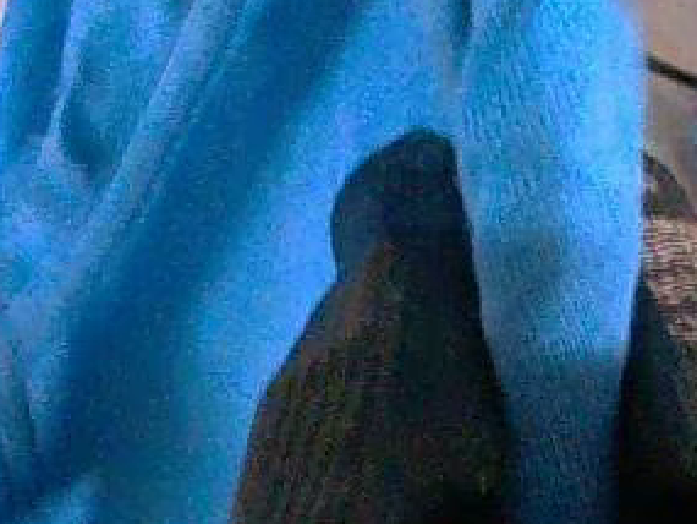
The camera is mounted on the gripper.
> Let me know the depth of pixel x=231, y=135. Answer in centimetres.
It's about 11.3 cm away.
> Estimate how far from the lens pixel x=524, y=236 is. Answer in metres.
Close to 0.064 m.
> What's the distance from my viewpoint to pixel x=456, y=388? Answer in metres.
0.062 m, roughly.
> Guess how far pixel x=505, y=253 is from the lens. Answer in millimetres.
I'd say 65 mm.
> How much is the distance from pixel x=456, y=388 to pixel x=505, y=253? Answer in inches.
About 0.4 in apart.
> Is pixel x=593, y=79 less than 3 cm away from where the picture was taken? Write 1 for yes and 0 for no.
0
